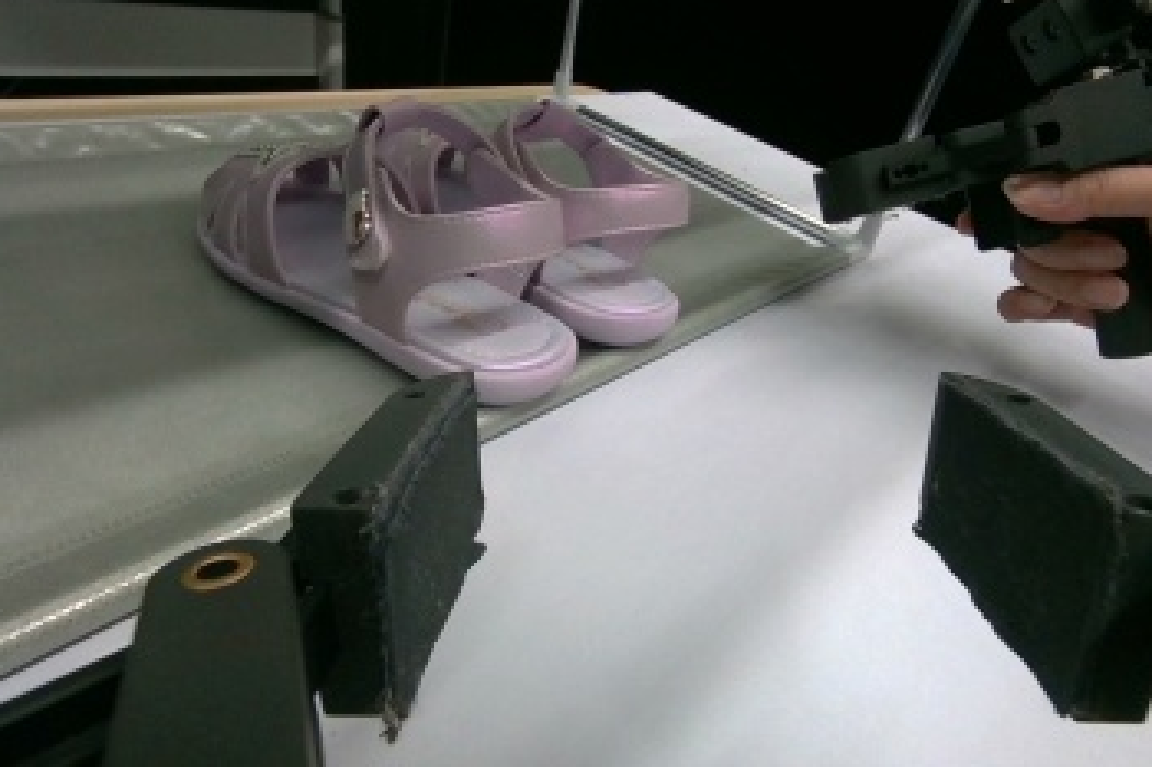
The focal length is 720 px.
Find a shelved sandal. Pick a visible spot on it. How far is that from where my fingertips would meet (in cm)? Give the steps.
Where the fingertips would meet: at (702, 420), depth ≈ 11.4 cm
Shelved sandal: at (314, 248), depth ≈ 26.4 cm
Forward = object depth − fingertip depth = 26.4 − 11.4 = 15.0 cm
Right of the fingertips ≈ -13.1 cm
Down from the fingertips ≈ -5.4 cm
Straight-line distance = √(forward² + right² + down²) = √(15.0² + (-13.1)² + (-5.4)²) = 20.6 cm
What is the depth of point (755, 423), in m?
0.271
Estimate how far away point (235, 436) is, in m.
0.204
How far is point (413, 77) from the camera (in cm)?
179.4
